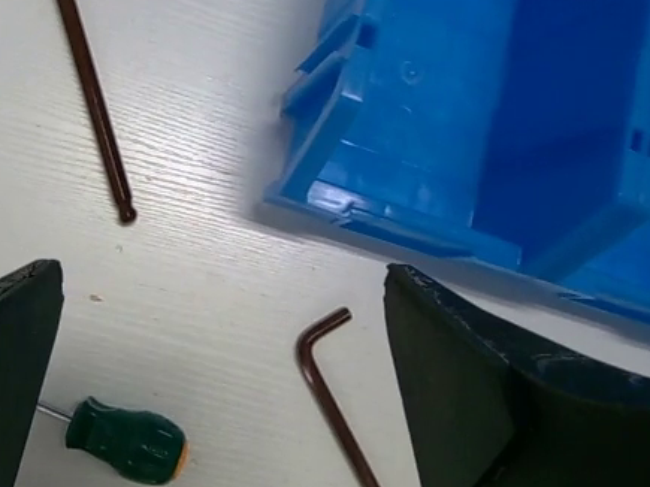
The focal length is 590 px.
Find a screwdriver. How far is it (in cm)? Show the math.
Location: (129, 439)
Endpoints: (99, 458), (125, 408)
Apparent size = sqrt((125 - 99)^2 + (458 - 408)^2) = 56 px
Real size: about 2.7 cm
Distance = focal length * real size / apparent size = 590 * 2.7 / 56 = 28.4 cm
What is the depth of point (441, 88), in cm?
37.4
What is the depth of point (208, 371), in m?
0.328
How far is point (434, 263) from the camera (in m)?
0.362
